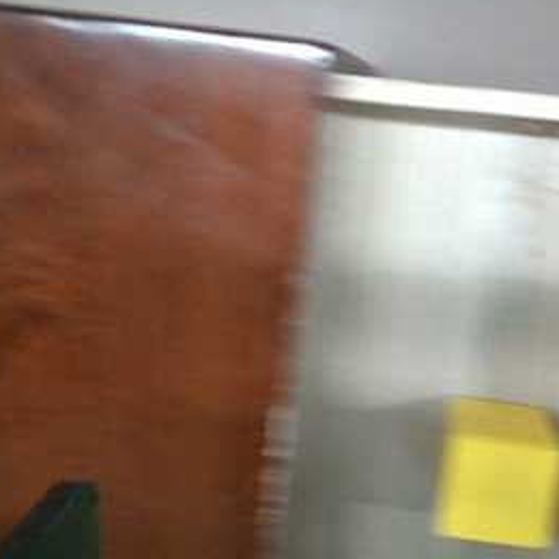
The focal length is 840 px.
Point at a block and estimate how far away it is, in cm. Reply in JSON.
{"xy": [508, 459], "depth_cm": 36.7}
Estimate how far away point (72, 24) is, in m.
0.31
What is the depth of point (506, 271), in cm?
40.9
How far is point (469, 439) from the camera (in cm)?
36.8
